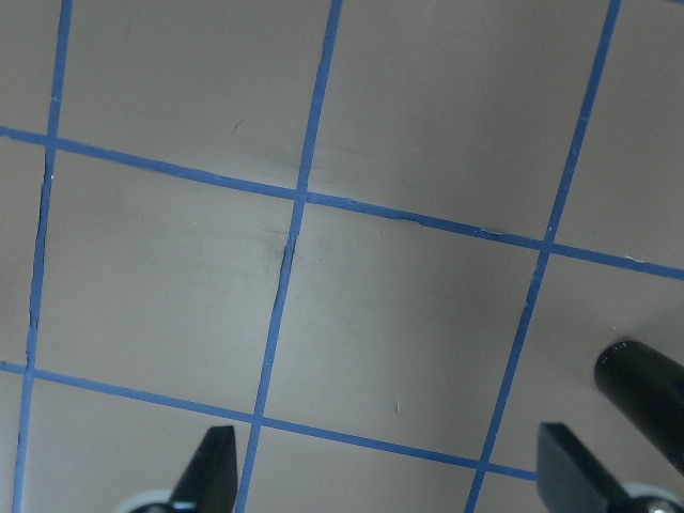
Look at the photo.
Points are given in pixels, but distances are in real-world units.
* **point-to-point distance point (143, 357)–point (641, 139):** 53 centimeters
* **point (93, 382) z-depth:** 51 centimeters
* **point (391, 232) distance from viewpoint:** 48 centimeters
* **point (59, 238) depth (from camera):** 49 centimeters
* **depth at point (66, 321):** 50 centimeters
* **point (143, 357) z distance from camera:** 51 centimeters
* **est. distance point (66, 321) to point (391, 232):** 34 centimeters
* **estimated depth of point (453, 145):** 46 centimeters
